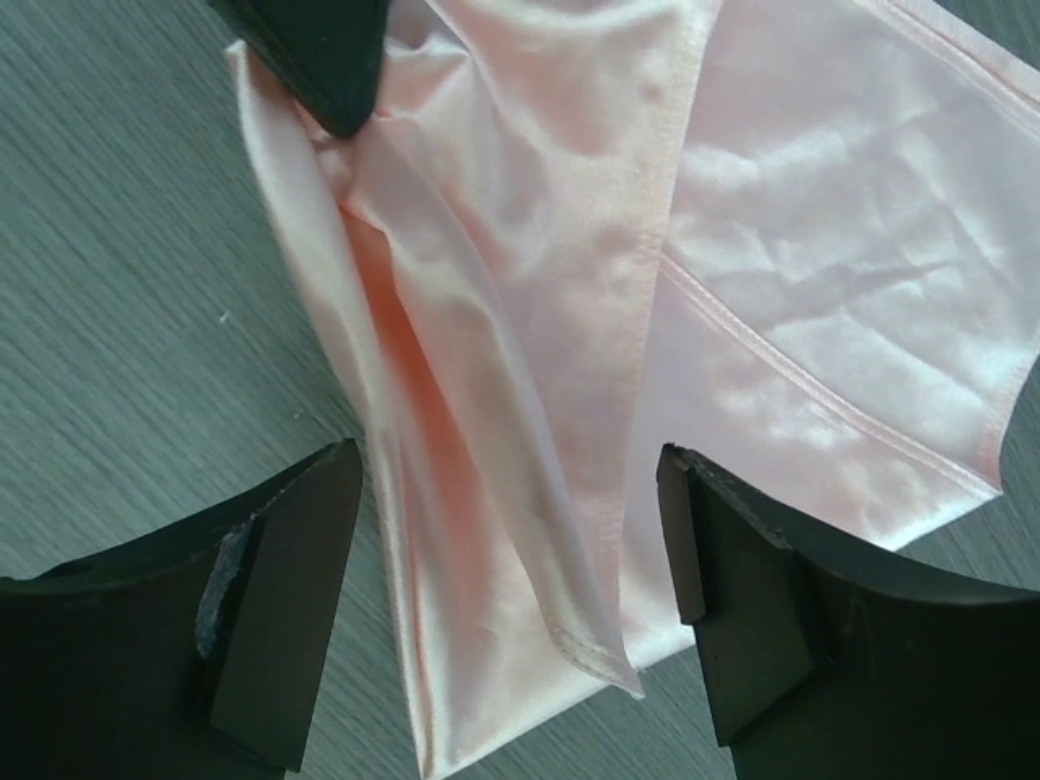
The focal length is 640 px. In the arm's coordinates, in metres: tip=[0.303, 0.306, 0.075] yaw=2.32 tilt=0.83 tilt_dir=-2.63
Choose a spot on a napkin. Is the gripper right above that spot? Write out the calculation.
Napkin: at (537, 293)
Going straight down, the gripper lands at: (489, 449)
Error right in the image ~ 0.022 m
Error up in the image ~ 0.045 m
Image right, in the arm's axes = (cos(yaw), sin(yaw)) = (cos(2.32), sin(2.32)) = (-0.681, 0.732)
Image up, in the arm's axes = (-sin(yaw), cos(yaw)) = (-0.732, -0.681)
Move = error right * image right + error up * image up = 0.022 * (-0.681, 0.732) + 0.045 * (-0.732, -0.681) = (-0.048, -0.015) m
New position = tip + move = (0.303, 0.306) + (-0.048, -0.015) = (0.255, 0.291) m
Distance to move = sqrt((-0.048)**2 + (-0.015)**2) = 0.050 m
Lined up (within 0.02 m)? 0.050 >= 0.02, so no
